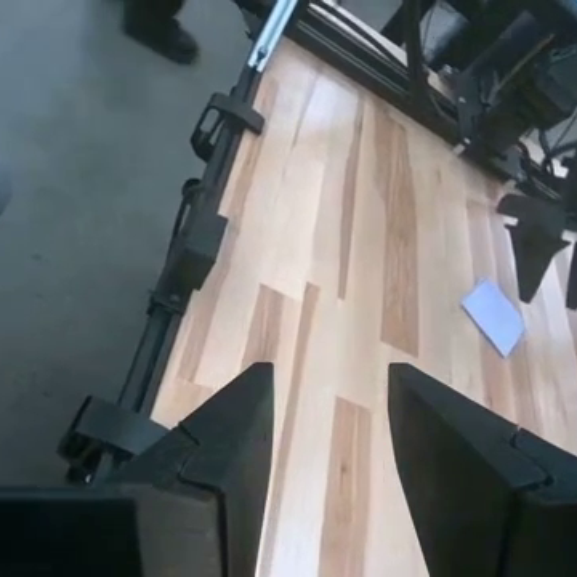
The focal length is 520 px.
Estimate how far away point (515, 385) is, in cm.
56.6
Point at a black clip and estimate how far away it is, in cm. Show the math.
Location: (225, 104)
Edge pixels: (191, 138), (250, 106)
Size in pixels = √((250 − 191)² + (138 − 106)²) = 67 px
Real size ≈ 7.6 cm
Depth = focal length × real size ÷ size in pixels = 520 × 7.6 ÷ 67 = 59.0 cm
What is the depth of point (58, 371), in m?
1.175
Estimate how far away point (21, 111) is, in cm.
148.6
